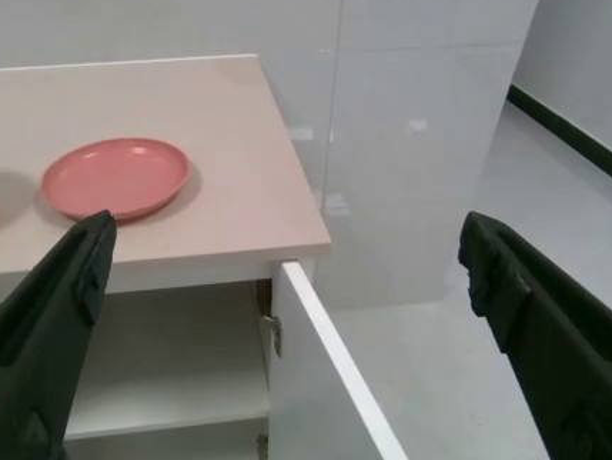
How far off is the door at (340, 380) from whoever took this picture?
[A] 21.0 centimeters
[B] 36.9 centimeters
[B]
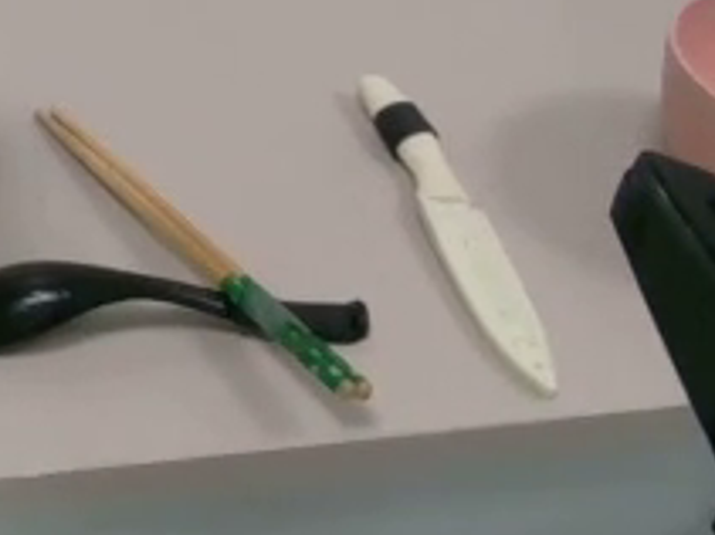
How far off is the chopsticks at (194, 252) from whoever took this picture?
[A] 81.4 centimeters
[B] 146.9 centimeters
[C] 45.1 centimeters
[C]
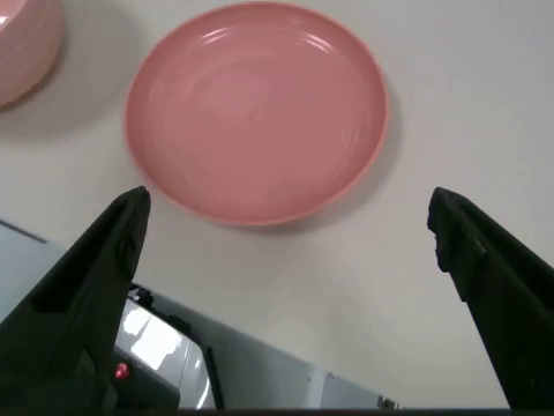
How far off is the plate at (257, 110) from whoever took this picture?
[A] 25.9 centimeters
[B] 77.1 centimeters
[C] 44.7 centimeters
[A]
